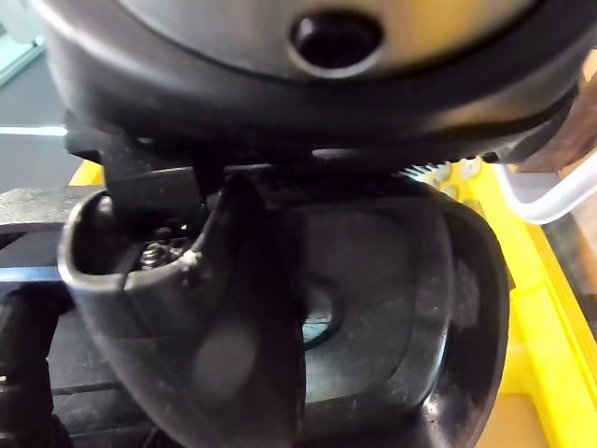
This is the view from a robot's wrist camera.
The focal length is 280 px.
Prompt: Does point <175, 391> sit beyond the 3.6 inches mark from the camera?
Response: Nope.

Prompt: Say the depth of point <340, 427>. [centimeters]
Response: It's 15.1 centimeters away.

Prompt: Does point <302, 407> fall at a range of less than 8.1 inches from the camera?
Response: Yep.

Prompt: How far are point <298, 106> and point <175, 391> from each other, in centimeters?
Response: About 6.2 centimeters, straight-line.

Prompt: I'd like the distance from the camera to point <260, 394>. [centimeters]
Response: 7.5 centimeters.

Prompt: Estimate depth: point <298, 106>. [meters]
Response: 0.049 meters or so.

